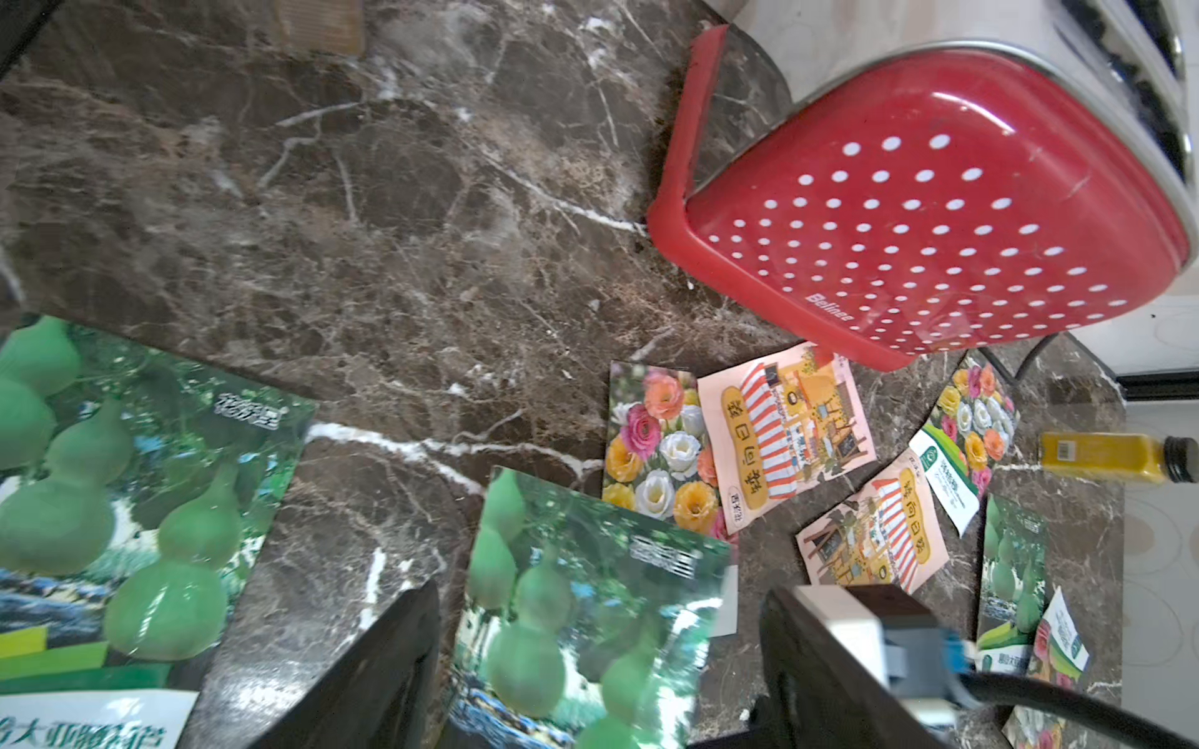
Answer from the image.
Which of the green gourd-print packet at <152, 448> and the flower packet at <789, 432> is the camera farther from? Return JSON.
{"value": "flower packet"}

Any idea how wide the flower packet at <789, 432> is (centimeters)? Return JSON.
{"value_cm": 11.0}

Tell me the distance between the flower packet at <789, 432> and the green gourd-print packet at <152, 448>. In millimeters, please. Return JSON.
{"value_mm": 392}

